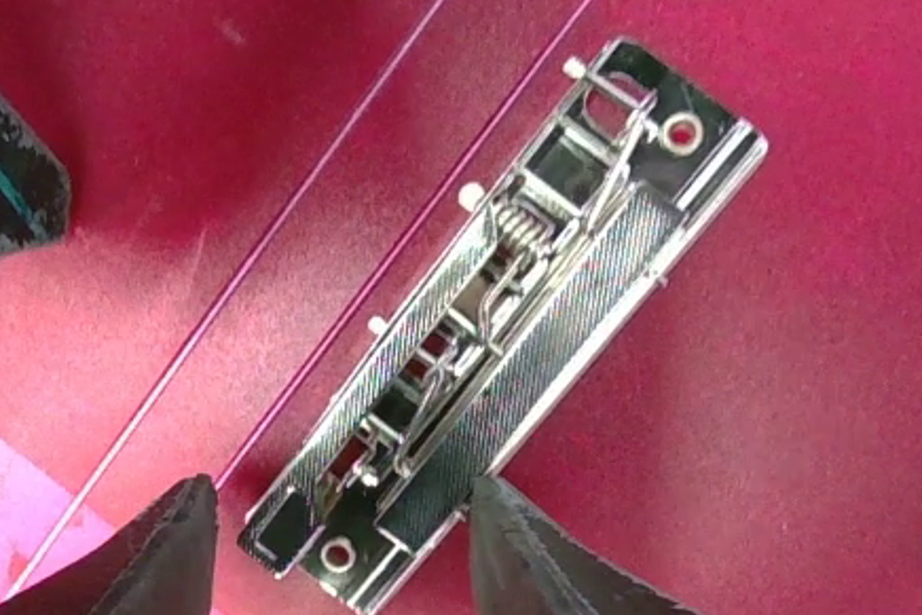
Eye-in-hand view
- true length of the metal clip located at (635,163): 100 mm
- the metal clip located at (635,163) physical width: 28 mm
- the metal clip located at (635,163) camera range: 138 mm
